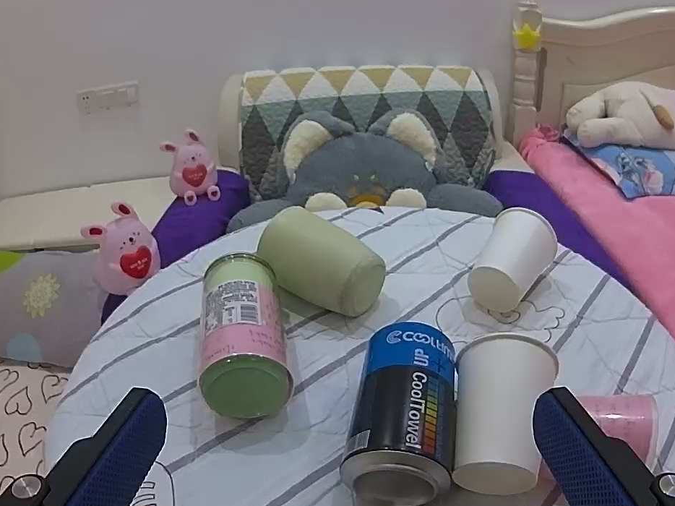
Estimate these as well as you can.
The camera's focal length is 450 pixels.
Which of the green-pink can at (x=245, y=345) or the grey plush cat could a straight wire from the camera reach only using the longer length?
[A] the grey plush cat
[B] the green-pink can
[A] the grey plush cat
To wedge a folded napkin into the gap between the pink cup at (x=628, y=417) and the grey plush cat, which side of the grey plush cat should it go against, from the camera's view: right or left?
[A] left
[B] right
[B] right
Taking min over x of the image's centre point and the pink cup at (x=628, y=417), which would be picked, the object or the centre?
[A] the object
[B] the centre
[B] the centre
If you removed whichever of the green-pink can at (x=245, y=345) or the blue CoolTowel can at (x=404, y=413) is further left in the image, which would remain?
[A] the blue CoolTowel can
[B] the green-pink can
[A] the blue CoolTowel can
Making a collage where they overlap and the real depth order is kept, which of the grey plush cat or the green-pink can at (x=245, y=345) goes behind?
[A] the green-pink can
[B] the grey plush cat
[B] the grey plush cat
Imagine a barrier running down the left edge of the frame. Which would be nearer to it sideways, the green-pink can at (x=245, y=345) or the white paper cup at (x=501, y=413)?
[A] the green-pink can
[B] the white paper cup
[A] the green-pink can
